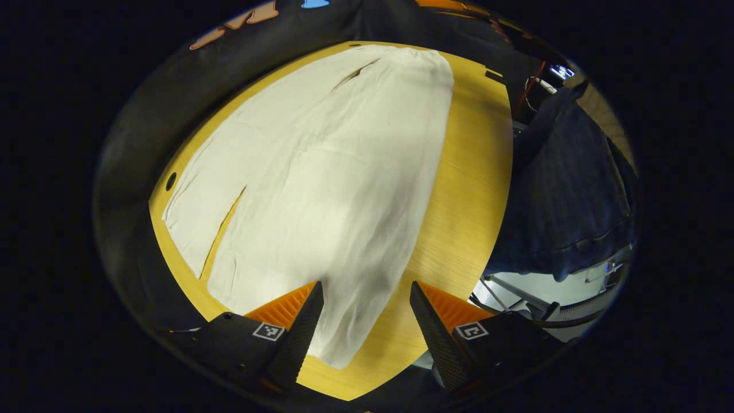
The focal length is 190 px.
more remote of the spot at pixel [422, 148] and the spot at pixel [280, 283] ... the spot at pixel [422, 148]
the spot at pixel [300, 261] → the yellow wooden table @ [464, 189] length ... 231 millimetres
depth reading for the yellow wooden table @ [464, 189] ... 215 millimetres
closer: the spot at pixel [416, 140] or the spot at pixel [297, 242] ... the spot at pixel [297, 242]
